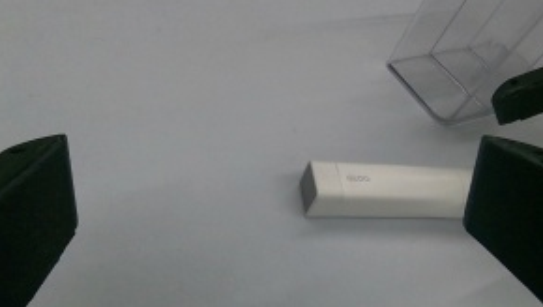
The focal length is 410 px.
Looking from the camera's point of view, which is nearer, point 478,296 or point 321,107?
point 478,296

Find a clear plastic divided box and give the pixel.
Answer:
[493, 34]

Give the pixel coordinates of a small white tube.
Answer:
[384, 191]

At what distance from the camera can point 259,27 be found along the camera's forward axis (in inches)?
10.74

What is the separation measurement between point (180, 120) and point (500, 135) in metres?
0.197

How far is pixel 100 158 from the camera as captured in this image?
18.0cm

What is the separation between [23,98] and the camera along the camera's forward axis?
0.619 ft

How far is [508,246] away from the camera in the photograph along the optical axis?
8.7 centimetres

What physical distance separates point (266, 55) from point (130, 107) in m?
0.095

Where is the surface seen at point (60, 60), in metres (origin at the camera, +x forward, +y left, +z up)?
(0.210, 0.114, 0.050)

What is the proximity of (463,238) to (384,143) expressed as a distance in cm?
6.2

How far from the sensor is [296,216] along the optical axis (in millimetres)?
188

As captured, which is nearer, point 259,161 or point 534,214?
point 534,214

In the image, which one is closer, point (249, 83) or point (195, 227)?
point (195, 227)

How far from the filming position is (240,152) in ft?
0.662

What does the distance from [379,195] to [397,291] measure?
0.041 metres

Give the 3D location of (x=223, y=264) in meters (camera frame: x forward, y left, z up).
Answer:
(0.164, 0.020, -0.045)

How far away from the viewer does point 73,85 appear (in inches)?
7.96

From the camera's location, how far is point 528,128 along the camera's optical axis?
0.896 ft
